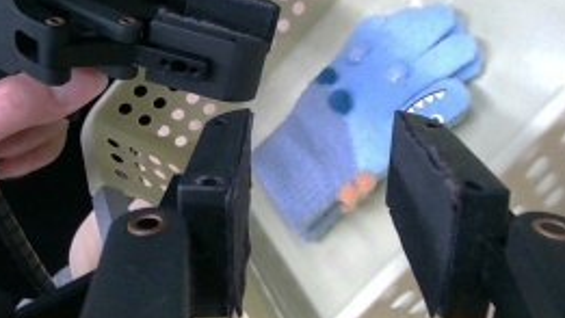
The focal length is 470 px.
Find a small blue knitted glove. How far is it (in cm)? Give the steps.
Pixel: (408, 61)
Endpoints: (267, 192), (460, 29)
Apparent span = sqrt((460 - 267)**2 + (192 - 29)**2) = 253 px
True span ~ 12.9 cm
Distance = focal length * true span / apparent span = 470 * 12.9 / 253 = 24.0 cm
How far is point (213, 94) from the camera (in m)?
0.168
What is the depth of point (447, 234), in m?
0.074
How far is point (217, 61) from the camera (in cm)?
16.2
